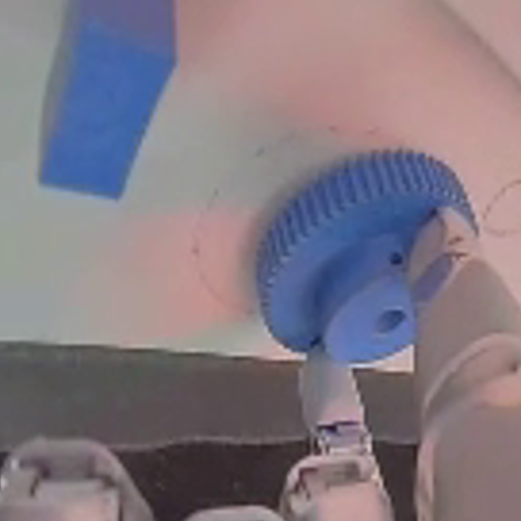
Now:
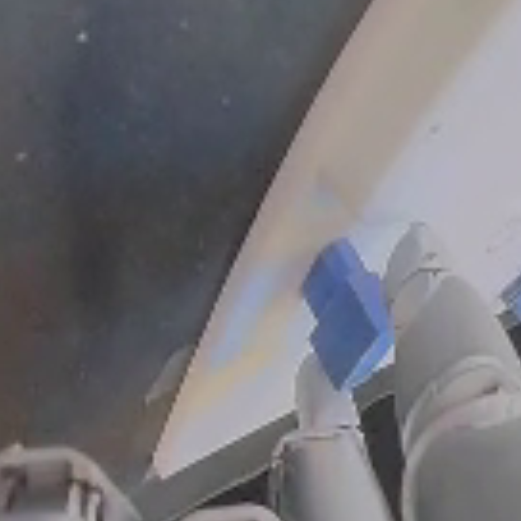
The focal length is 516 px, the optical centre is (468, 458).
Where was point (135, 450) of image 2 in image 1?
out of view
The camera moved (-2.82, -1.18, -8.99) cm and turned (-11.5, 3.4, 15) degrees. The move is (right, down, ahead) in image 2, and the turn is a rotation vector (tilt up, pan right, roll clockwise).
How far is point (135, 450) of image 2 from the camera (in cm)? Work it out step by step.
In image 1: out of view, so can't triangulate
Estimated depth ≈ 14.5 cm
